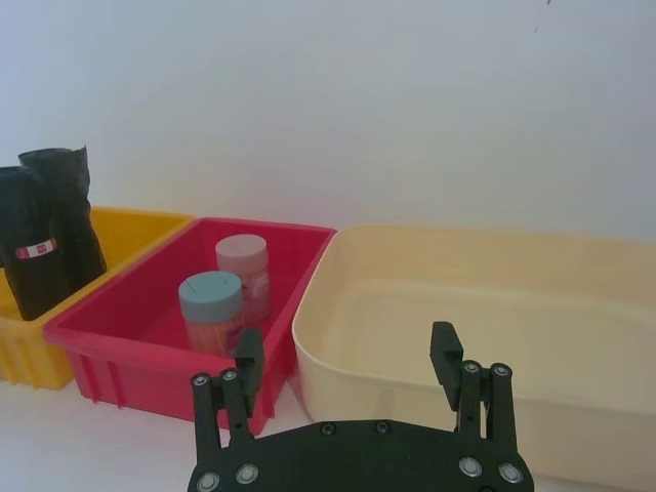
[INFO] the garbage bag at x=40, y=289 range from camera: 39 cm
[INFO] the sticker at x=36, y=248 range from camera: 38 cm
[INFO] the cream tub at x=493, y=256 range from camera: 45 cm
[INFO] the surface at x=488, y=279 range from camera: 46 cm
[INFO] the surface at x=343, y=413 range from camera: 26 cm
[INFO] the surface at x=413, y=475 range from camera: 10 cm
